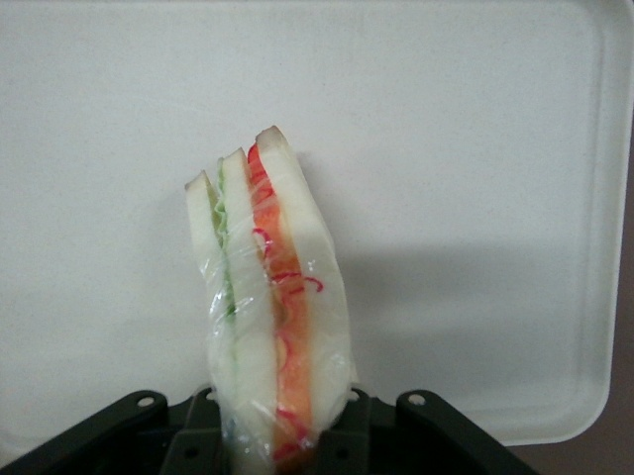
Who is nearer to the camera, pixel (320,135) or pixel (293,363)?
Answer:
pixel (293,363)
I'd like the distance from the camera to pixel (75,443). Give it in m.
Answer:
About 0.096 m.
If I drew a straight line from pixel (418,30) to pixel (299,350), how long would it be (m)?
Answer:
Somewhere around 0.180 m.
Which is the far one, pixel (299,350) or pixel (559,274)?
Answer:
Probably pixel (559,274).
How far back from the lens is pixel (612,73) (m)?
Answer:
0.211 m or so.
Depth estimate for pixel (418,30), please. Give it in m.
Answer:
Roughly 0.203 m.
